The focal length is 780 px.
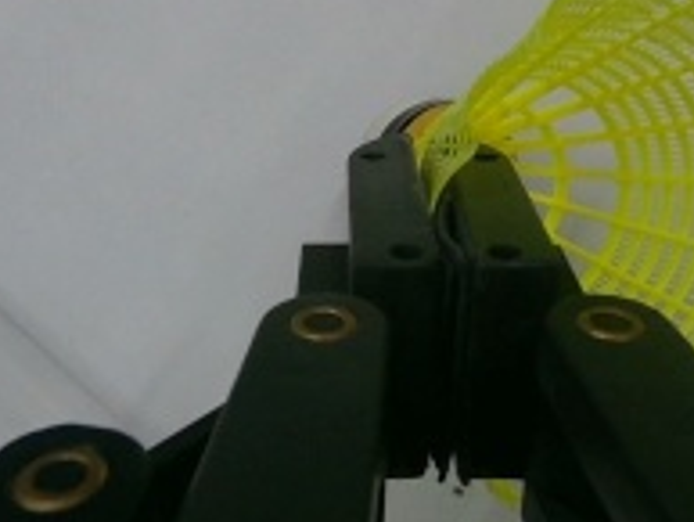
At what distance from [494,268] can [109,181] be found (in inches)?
4.95

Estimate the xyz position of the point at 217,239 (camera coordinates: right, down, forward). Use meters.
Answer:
(-0.028, -0.005, 0.173)

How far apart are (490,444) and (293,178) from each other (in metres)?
0.096

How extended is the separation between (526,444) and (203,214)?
0.107 metres

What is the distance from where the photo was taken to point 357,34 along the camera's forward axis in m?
0.178

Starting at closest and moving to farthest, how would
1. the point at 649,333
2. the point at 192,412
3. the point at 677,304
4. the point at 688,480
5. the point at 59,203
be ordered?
the point at 688,480 → the point at 649,333 → the point at 677,304 → the point at 192,412 → the point at 59,203

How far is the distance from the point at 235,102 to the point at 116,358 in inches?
2.50

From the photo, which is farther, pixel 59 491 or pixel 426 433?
pixel 426 433

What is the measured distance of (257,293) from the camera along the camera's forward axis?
16.7 centimetres

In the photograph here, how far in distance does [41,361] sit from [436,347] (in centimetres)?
11.7

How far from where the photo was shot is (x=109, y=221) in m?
0.182

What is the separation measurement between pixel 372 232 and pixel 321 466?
0.039 metres

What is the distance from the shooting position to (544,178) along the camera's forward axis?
153 millimetres

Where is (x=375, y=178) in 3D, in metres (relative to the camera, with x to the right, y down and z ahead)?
(0.004, -0.012, 0.111)

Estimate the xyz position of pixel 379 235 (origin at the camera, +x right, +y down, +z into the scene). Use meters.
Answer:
(0.004, -0.003, 0.093)

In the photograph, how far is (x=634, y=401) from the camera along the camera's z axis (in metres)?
0.068

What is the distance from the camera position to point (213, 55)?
0.615 ft

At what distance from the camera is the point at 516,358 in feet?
0.284

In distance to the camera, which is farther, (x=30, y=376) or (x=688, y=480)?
(x=30, y=376)

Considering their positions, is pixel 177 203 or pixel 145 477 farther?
pixel 177 203

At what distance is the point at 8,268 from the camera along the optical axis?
0.186m

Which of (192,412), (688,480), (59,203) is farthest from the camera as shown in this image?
(59,203)

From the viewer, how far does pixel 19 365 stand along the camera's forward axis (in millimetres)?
176
